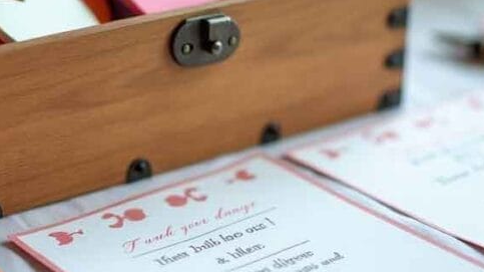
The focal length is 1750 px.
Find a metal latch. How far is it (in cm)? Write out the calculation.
Position in the image: (204, 40)
Endpoints: (171, 50), (240, 30)
Size in pixels = √((240 - 171)² + (50 - 30)²) = 72 px
Actual size ≈ 3.0 cm
Depth = focal length · actual size / size in pixels = 1750 · 3.0 / 72 = 72.9 cm
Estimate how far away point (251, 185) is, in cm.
72.1
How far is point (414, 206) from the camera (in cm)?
69.9
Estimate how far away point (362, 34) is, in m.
0.787
